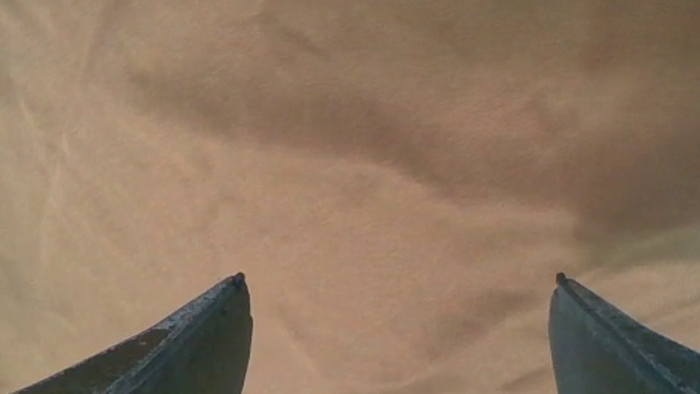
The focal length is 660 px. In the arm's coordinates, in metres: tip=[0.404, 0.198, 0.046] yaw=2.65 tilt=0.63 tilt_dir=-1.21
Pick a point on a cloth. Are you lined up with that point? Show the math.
Cloth: at (388, 79)
Going straight down, the gripper lands at: (458, 228)
Error right in the image ≈ -0.020 m
Error up in the image ≈ 0.038 m
Image right, in the arm's axes = (cos(yaw), sin(yaw)) = (cos(2.65), sin(2.65)) = (-0.882, 0.472)
Image up, in the arm's axes = (-sin(yaw), cos(yaw)) = (-0.472, -0.882)
Move = error right * image right + error up * image up = -0.020 * (-0.882, 0.472) + 0.038 * (-0.472, -0.882) = (0.000, -0.043) m
Goal = tip + move = (0.404, 0.198) + (0.000, -0.043) = (0.404, 0.155) m
Distance to move = sqrt(0.000^2 + (-0.043)^2) = 0.043 m
Lined up (within 0.02 m)? 0.043 >= 0.02, so no
